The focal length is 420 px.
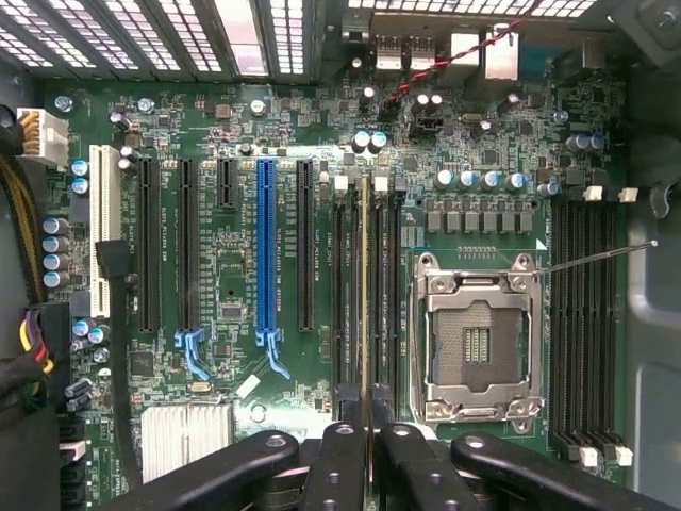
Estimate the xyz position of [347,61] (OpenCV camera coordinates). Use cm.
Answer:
(0.4, -10.7, 22.4)

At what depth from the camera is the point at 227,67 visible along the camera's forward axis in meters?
0.207

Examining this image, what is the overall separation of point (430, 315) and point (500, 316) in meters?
0.040

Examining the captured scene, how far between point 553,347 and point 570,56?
159 mm

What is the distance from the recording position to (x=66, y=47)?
0.185m

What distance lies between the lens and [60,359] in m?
0.208

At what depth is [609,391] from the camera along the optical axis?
237 millimetres

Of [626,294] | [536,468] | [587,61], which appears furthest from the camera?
[626,294]

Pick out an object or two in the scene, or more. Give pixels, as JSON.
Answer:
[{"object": "ram", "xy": [364, 298]}]

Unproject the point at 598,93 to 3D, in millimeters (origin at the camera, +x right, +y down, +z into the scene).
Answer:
(150, -97, 240)

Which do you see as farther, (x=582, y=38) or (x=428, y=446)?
(x=582, y=38)

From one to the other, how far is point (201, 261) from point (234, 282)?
0.068 feet

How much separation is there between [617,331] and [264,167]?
222 millimetres

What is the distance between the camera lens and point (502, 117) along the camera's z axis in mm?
236

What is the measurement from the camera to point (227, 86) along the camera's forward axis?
224mm

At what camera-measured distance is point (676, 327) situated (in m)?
0.214

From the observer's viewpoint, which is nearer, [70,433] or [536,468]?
[536,468]

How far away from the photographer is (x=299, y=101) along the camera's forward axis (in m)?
0.227
